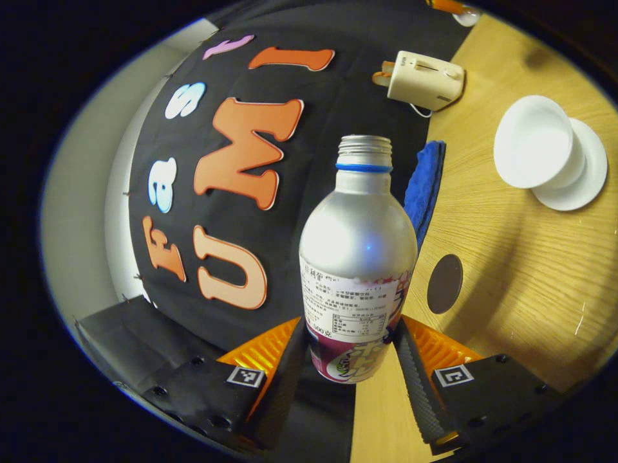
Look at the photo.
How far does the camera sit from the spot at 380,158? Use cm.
Depth: 8.1 centimeters.

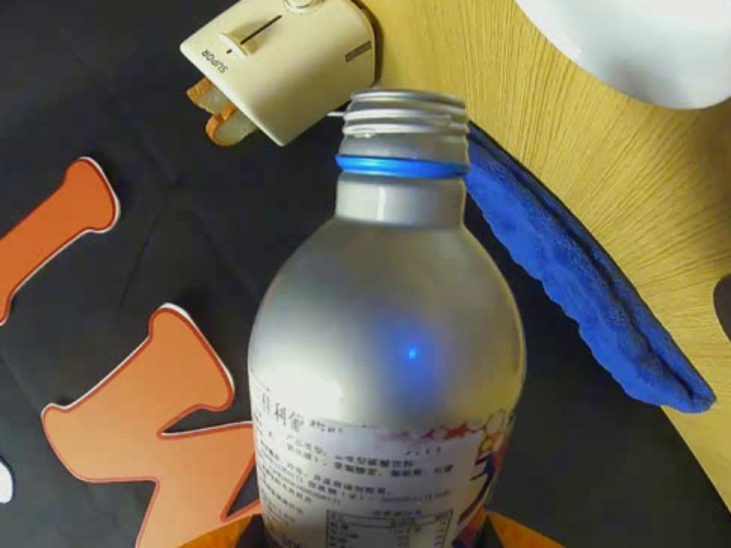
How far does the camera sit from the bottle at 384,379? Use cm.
Depth: 8.0 centimeters.

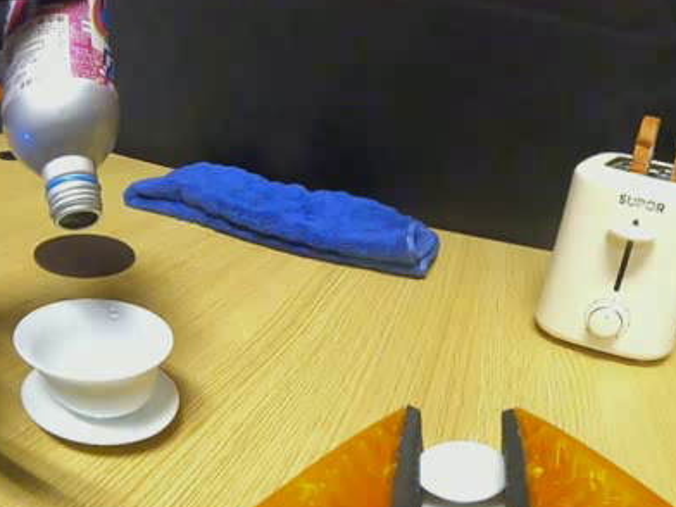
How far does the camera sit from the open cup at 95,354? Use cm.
Depth: 28.5 centimeters.

